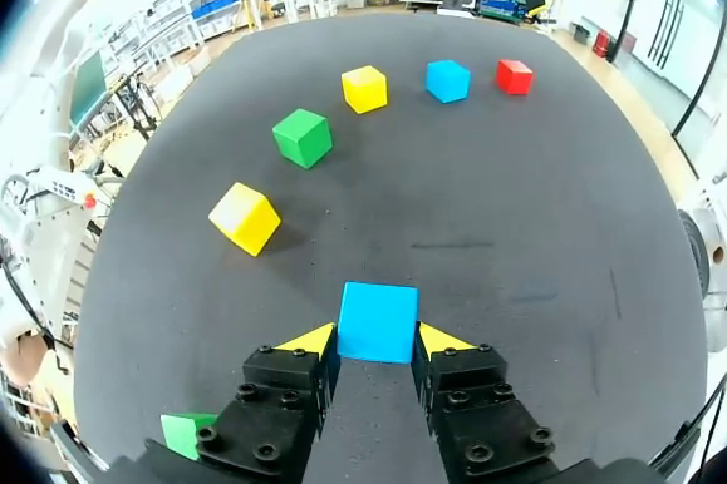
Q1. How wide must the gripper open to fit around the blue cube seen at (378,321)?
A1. The blue cube seen at (378,321) measures 3.0 cm across.

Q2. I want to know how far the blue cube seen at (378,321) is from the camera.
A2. The camera sees the blue cube seen at (378,321) at a depth of 9.9 cm.

